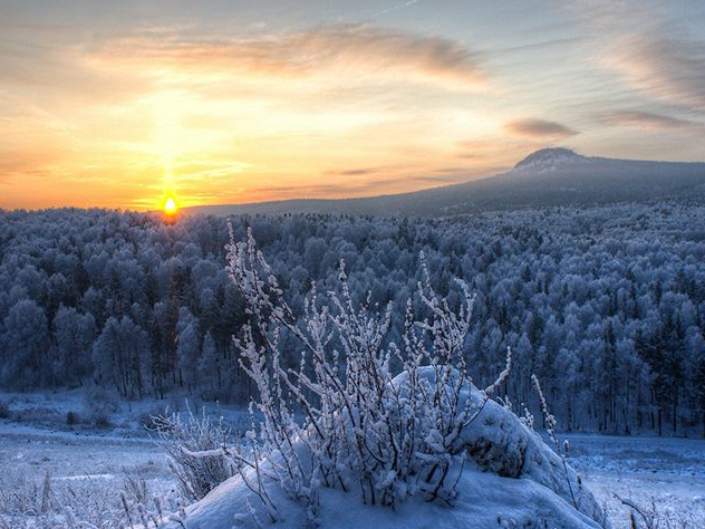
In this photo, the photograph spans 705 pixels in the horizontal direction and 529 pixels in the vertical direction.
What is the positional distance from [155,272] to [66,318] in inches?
437

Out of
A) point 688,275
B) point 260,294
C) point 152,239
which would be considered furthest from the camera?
point 152,239

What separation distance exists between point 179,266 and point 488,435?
60.8 metres

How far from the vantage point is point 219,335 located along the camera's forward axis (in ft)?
169

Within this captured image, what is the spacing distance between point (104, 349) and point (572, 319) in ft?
143

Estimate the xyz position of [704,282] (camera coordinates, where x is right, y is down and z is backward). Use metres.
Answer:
(36.61, 2.00, -55.26)

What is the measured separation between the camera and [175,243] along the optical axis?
70.5 metres

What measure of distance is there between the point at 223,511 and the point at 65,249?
76304 millimetres

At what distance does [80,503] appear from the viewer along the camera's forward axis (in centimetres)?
837

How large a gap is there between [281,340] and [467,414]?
38.7m

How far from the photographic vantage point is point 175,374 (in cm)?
5523

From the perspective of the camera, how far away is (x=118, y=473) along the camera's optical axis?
19830mm

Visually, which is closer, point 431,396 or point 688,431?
point 431,396

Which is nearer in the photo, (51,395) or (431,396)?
(431,396)

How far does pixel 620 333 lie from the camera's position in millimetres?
47018

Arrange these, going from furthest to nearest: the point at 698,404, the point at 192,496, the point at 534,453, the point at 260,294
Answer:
the point at 698,404, the point at 192,496, the point at 534,453, the point at 260,294

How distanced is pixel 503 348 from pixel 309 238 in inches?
1409

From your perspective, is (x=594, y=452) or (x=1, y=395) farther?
(x=1, y=395)

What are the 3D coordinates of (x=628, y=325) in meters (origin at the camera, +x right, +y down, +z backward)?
(24.63, 5.49, -47.24)

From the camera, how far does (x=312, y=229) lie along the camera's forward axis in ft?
256

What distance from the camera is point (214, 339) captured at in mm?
51737

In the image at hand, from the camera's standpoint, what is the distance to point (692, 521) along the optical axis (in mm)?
14503

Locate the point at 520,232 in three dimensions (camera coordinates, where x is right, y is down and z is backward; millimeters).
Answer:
(24860, -4563, -79325)
